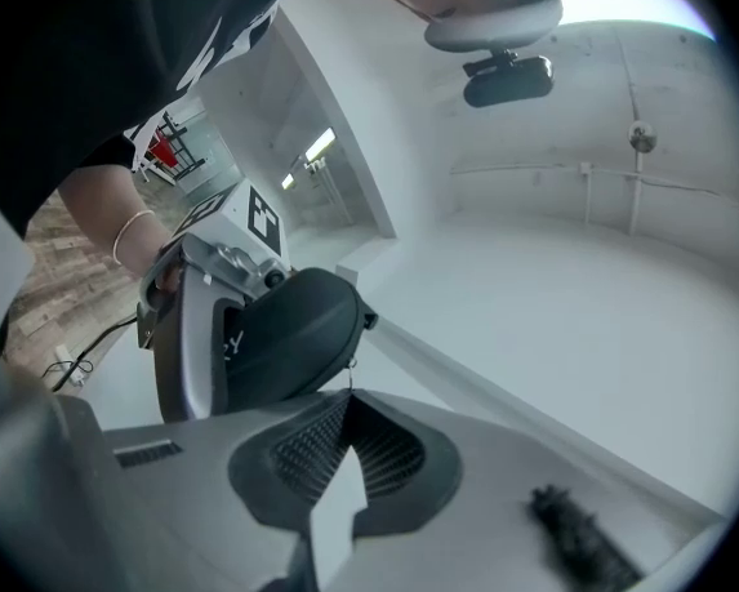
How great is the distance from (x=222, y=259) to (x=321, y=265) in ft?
8.548

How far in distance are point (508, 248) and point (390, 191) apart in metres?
1.036

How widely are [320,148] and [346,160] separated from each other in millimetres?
476

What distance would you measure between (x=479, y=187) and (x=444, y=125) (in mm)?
767

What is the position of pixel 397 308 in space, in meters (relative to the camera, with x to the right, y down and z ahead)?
(0.187, 0.085, 1.273)

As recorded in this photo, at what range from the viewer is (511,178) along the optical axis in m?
1.394

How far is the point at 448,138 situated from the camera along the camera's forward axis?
168.8 centimetres

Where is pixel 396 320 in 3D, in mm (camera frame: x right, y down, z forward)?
(169, 152, 1202)

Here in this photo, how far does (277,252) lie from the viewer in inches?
6.17

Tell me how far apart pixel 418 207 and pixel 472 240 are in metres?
0.586

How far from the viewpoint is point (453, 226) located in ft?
6.012

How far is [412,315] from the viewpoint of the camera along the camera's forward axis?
3.883 feet

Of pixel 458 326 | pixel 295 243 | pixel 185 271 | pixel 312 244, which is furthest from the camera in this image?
pixel 295 243

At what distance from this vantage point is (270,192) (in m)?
5.097

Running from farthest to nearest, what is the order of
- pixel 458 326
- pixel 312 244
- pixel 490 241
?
pixel 312 244 > pixel 490 241 > pixel 458 326

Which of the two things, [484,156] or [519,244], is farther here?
[484,156]

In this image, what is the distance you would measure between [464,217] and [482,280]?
3.506 feet

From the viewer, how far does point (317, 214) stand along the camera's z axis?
4.894 m

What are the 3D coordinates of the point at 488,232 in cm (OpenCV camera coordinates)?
(103.0, -53.7, 151.3)

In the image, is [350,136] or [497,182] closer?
[350,136]

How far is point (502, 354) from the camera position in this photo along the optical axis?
0.780 m

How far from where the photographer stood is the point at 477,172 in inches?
62.65

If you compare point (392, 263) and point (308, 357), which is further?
point (392, 263)
